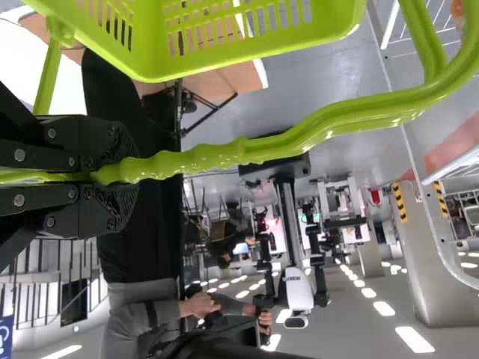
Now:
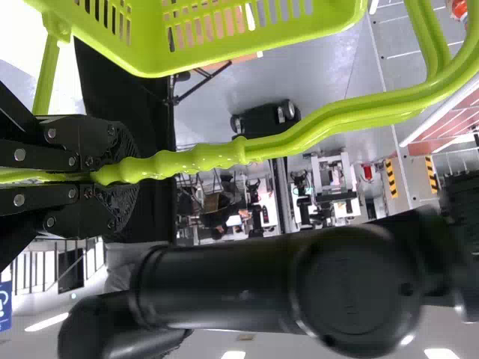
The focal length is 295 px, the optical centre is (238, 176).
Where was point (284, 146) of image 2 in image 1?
moved
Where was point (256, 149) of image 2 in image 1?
moved
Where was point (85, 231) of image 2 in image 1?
on the gripper
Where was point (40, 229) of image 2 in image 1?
on the gripper
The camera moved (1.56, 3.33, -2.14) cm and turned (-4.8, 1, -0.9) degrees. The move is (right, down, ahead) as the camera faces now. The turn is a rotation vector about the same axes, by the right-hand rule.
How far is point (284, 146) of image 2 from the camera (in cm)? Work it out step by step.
Match in image 1: it moved, so can't triangulate
Depth by eye ≈ 16.3 cm
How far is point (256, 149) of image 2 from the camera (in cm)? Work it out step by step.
Match in image 1: it moved, so can't triangulate
Depth by eye ≈ 16.5 cm
